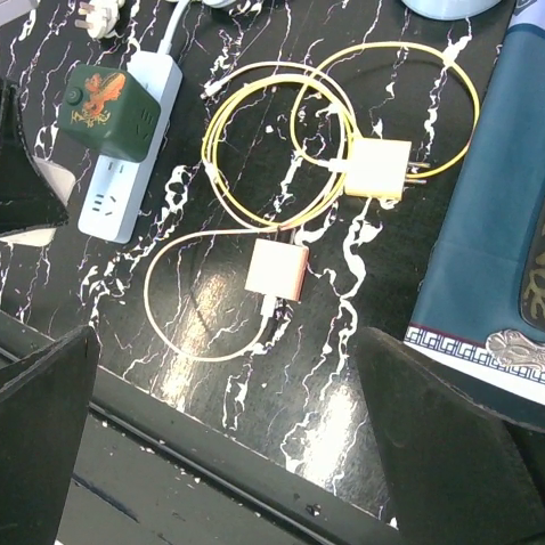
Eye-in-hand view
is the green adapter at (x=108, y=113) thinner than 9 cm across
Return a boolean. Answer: true
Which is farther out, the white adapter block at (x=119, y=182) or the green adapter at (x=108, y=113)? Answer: the white adapter block
